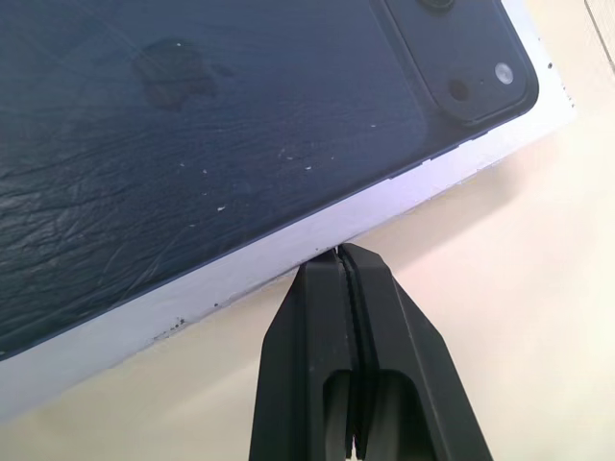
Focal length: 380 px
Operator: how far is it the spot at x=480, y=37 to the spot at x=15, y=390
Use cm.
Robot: 15.0 cm
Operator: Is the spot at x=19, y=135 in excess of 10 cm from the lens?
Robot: no
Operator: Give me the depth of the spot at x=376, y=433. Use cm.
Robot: 6.6 cm
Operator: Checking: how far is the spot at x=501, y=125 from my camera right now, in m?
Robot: 0.114 m
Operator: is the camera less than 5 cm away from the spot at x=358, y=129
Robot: no
